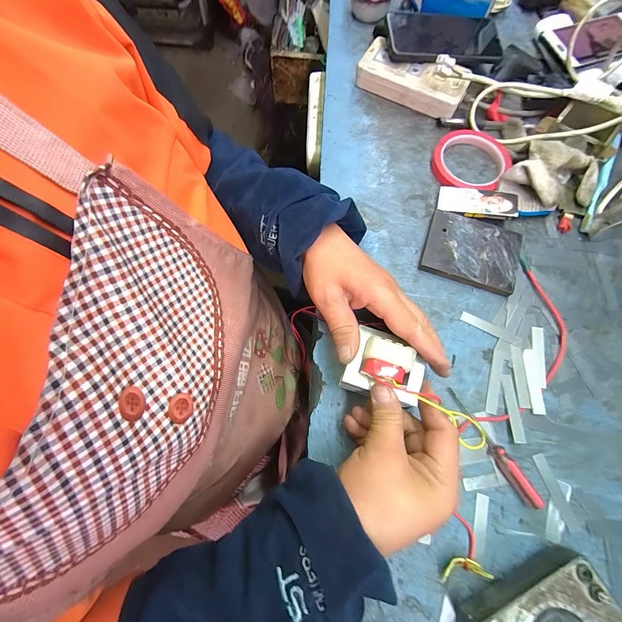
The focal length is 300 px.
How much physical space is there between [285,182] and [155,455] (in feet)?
0.813

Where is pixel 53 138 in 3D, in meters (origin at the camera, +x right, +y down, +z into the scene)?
(-0.117, -0.078, 0.137)

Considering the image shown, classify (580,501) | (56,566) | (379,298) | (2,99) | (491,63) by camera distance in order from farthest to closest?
1. (491,63)
2. (580,501)
3. (379,298)
4. (56,566)
5. (2,99)

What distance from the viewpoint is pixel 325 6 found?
1.880ft

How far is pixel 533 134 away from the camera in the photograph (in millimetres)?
409

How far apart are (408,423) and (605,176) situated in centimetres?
40.7

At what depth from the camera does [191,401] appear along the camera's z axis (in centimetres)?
18.2

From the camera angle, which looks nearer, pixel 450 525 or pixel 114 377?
pixel 114 377

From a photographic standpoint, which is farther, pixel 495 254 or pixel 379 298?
pixel 495 254

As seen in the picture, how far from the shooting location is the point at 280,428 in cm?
34.8

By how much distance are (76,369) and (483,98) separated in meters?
0.547

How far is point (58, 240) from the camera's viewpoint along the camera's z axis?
0.448 feet

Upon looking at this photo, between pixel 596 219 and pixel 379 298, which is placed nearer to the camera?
pixel 379 298

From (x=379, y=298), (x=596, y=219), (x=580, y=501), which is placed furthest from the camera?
(x=596, y=219)

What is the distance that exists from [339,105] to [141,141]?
35.4 centimetres

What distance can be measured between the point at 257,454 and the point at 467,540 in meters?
0.213

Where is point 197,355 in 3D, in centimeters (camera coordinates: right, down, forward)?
(-7.4, 2.9, 19.5)

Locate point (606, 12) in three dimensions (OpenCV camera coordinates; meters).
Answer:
(0.440, -0.445, 0.448)

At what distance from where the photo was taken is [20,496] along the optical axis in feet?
0.376

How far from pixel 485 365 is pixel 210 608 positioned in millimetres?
310

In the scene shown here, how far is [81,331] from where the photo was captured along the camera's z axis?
13.7 cm

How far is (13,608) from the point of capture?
145mm

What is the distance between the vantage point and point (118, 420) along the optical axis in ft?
0.466
